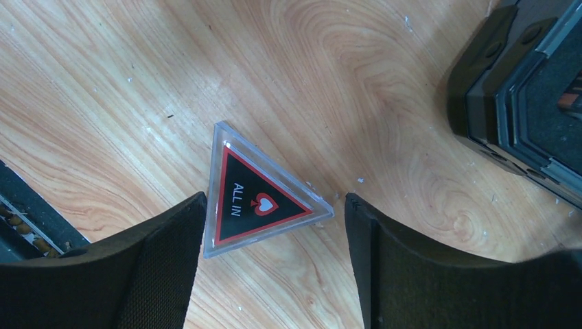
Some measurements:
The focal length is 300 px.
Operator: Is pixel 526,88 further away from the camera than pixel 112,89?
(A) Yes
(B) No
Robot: B
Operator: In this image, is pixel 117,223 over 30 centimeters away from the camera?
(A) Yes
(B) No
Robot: B
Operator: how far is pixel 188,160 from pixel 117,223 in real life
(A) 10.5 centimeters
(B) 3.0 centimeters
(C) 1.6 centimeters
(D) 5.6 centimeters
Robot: D
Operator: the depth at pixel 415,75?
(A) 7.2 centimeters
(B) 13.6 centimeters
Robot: B
